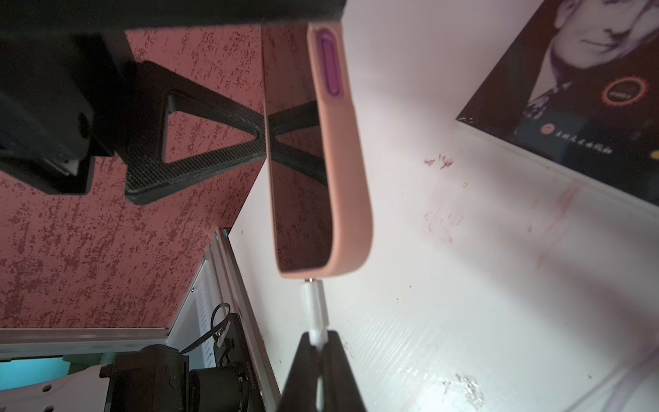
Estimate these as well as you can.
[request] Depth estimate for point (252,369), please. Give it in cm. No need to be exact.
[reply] About 32 centimeters
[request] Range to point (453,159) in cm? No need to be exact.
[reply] About 21 centimeters
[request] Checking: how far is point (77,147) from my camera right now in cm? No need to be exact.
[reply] About 7 centimeters
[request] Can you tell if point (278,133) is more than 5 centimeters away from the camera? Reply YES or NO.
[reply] YES
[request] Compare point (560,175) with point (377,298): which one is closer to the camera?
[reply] Point (560,175)
